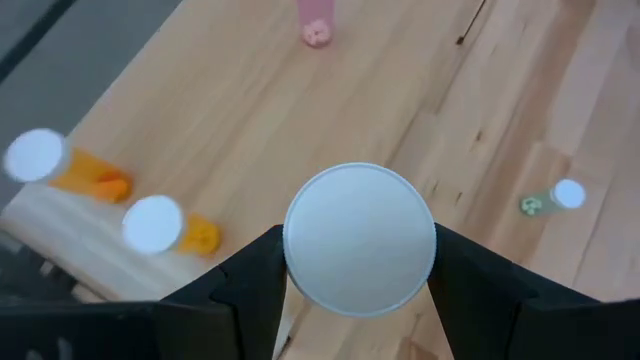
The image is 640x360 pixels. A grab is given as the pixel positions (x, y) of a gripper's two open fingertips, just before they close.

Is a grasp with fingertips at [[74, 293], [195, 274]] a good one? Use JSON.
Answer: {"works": false, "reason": "slips"}

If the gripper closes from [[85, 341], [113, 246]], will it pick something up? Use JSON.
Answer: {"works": false, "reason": "misses"}

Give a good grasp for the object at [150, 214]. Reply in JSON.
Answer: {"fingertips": [[169, 276], [195, 189]]}

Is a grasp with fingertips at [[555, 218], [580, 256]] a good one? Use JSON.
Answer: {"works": false, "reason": "finger_hits_object"}

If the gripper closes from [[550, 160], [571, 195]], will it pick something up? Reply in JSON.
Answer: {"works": false, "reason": "slips"}

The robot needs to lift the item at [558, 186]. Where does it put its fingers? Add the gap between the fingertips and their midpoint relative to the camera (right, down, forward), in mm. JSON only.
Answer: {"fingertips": [[538, 178], [559, 223]], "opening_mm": 48, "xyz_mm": [226, 18, 321]}

